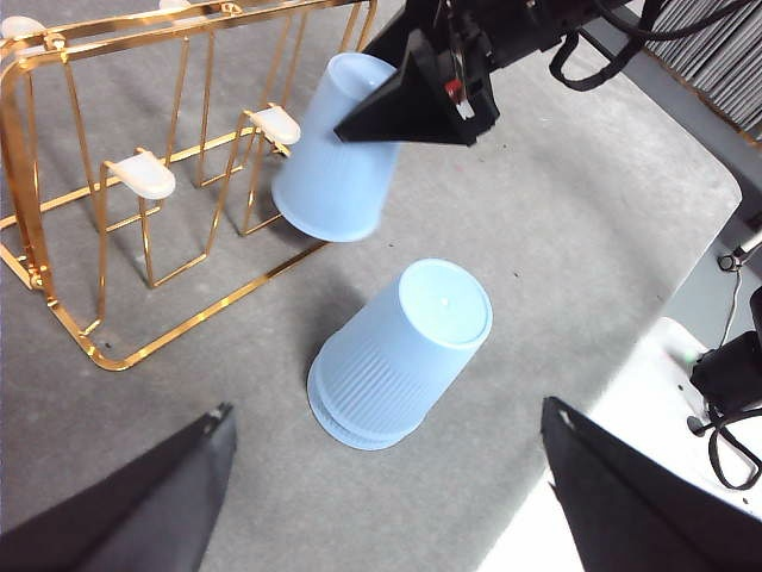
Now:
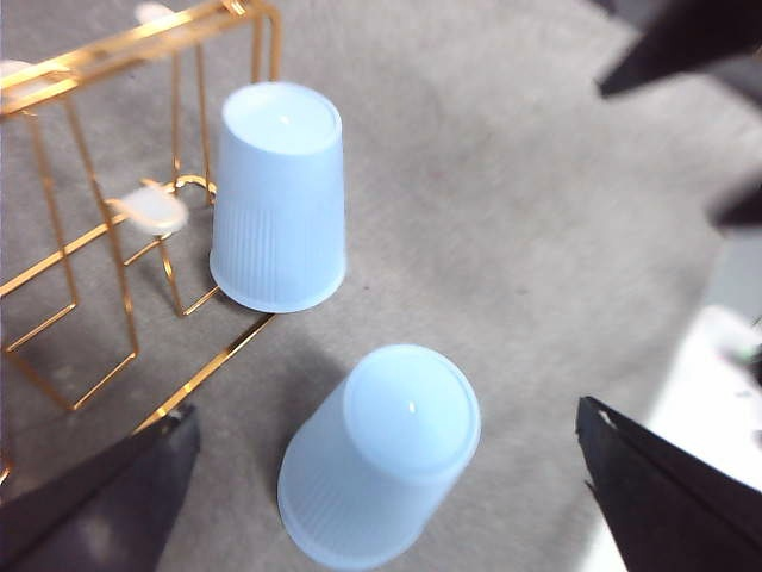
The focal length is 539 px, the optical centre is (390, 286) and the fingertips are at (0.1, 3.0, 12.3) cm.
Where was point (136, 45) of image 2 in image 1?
[263, 5]
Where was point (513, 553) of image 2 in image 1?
[483, 463]
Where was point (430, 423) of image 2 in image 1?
[457, 314]
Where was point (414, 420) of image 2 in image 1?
[446, 310]
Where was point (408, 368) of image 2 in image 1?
[443, 276]
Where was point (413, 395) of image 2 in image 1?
[446, 293]
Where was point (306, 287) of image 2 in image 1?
[354, 223]
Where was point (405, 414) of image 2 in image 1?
[440, 305]
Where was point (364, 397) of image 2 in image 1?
[412, 288]
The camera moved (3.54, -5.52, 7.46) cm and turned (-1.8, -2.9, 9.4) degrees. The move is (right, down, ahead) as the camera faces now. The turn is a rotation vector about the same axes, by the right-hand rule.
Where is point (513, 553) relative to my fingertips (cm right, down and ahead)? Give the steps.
Match in image 1: (483, 463)
Lens distortion: small
Corrected for the turn = (483, 463) rotated by (1.8, 2.9, -9.4) degrees = (537, 427)
Parallax in y = 427 - 553 = -126 px
Pixels from centre = 427 - 286 = 141 px
Depth = (focal length × move down - pixels from centre × move ahead) / parallax = (539 × (-5.52) - 141 × 7.46) / (-126) = (-2975.28 - 1051.86) / (-126) = -4027.14 / (-126) = 32.0 cm
Right of the camera ≈ 7.3 cm
Down from the camera ≈ 15.7 cm
From the fingertips = (right, down, depth) - fingertips = (7.3, 15.7, 32.0) - (0.1, 3.0, 12.3) = (7.2, 12.7, 19.7) cm
Between the fingers? no
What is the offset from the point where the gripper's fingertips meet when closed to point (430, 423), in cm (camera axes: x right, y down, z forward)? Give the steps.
Match in image 1: (457, 314)
Lens distortion: small
Corrected for the turn = (457, 314) rotated by (1.8, 2.9, -9.4) degrees = (487, 284)
Parallax in y = 284 - 423 = -139 px
Pixels from centre = 284 - 286 = -2 px
Depth = (focal length × move down - pixels from centre × move ahead) / parallax = (539 × (-5.52) - (-2) × 7.46) / (-139) = (-2975.28 - (-14.92)) / (-139) = -2960.36 / (-139) = 21.3 cm
Right of the camera = (x - centre x) × depth / focal length = (430 - 390) × 21.3 / 539 = 1.6 cm
Down from the camera = (y - centre y) × depth / focal length = (423 - 286) × 21.3 / 539 = 5.4 cm
From the fingertips = (right, down, depth) - fingertips = (1.6, 5.4, 21.3) - (0.1, 3.0, 12.3) = (1.5, 2.4, 9.0) cm
Between the fingers? no
